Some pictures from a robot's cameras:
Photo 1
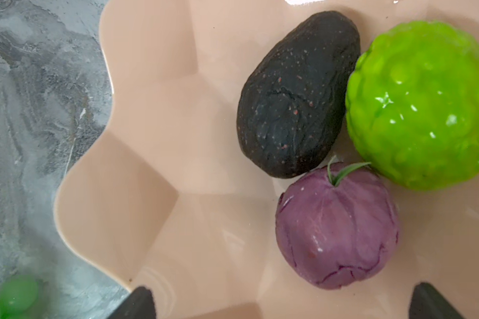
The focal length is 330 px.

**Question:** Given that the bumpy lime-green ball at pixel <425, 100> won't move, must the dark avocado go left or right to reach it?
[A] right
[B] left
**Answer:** A

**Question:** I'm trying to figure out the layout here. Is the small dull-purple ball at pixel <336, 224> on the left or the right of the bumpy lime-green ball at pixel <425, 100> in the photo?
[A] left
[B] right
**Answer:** A

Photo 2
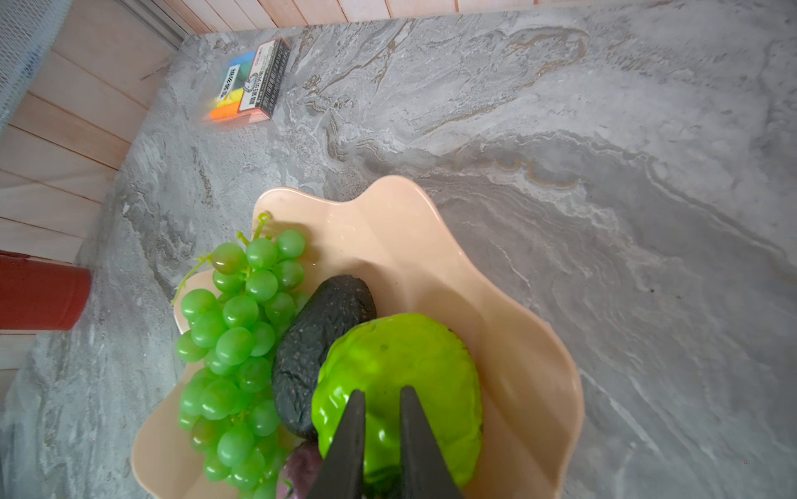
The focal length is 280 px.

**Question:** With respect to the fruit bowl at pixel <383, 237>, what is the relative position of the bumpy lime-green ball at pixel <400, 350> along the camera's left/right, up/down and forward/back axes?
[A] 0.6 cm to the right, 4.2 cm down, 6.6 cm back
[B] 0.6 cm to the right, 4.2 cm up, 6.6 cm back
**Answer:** A

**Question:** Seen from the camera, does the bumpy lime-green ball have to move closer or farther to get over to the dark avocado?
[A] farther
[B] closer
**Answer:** A

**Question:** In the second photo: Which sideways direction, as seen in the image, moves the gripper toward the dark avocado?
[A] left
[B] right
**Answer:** A

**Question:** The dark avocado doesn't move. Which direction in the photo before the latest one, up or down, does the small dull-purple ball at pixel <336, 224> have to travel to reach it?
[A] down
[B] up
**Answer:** B

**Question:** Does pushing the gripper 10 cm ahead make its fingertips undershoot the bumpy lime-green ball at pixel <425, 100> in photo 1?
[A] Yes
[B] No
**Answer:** B

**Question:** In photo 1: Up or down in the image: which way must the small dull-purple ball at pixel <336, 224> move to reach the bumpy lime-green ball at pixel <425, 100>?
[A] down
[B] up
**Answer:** B

